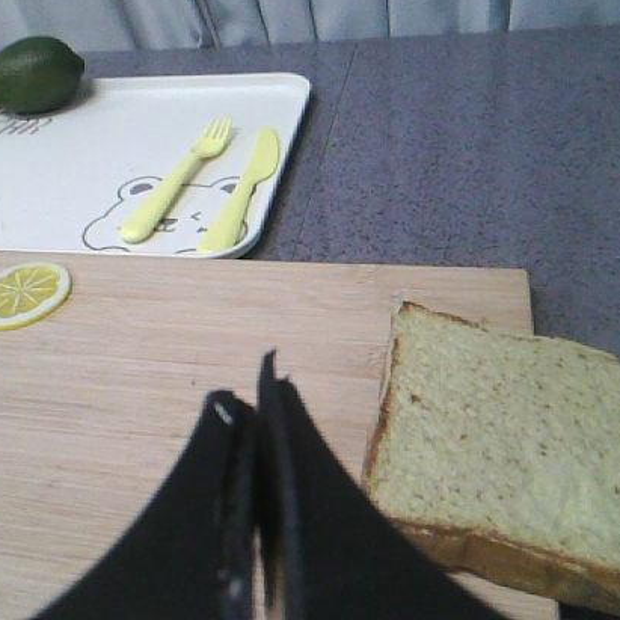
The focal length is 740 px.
Operator: How far sideways, vertically and forward or back is the bread near (545, 462) from the tool tip?
Robot: right by 11.2cm, down by 10.8cm, forward by 13.9cm
Operator: How far off are the gripper fingertips from the cutting board near (107, 426)?
Robot: about 25.0cm
